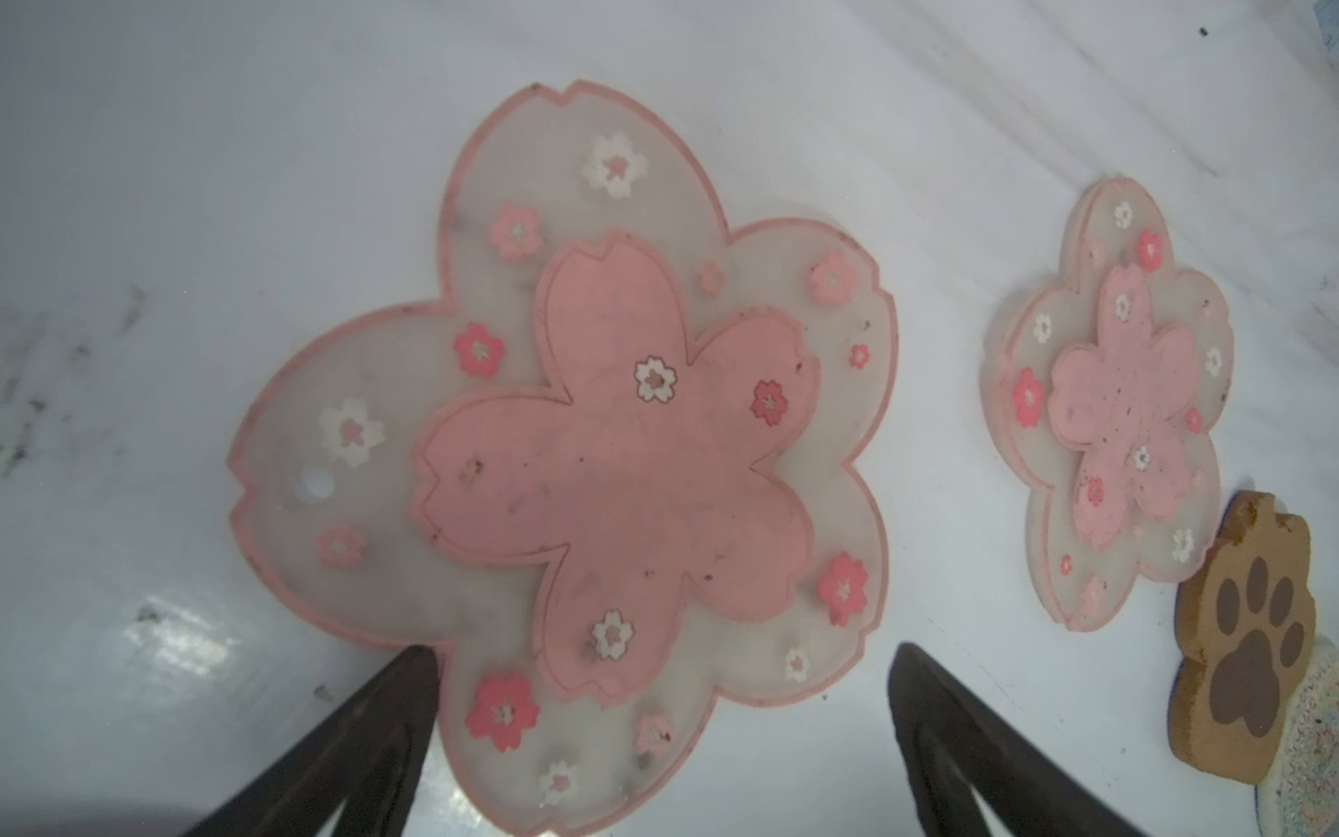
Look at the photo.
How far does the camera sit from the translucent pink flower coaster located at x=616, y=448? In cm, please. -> 10.9 centimetres.
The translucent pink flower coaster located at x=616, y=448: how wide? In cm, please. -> 14.5 centimetres.
